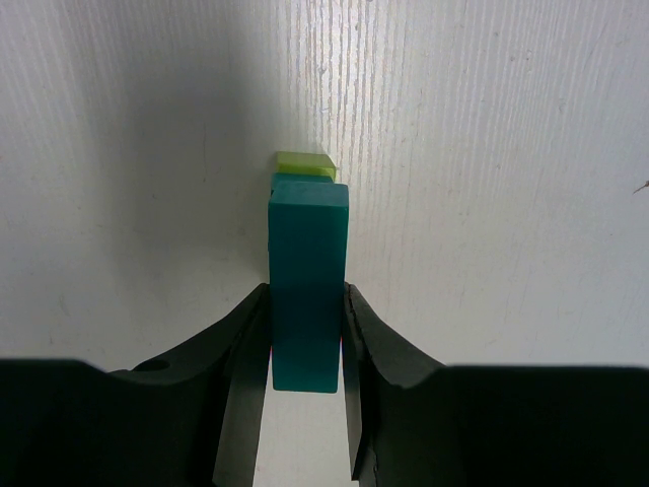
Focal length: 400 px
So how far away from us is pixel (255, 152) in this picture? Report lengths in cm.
18.5 centimeters
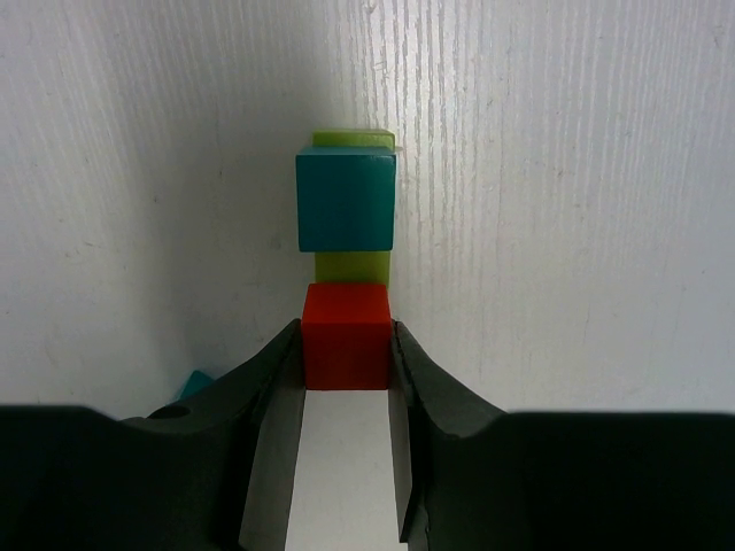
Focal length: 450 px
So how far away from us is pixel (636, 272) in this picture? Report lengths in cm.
18.3 centimeters
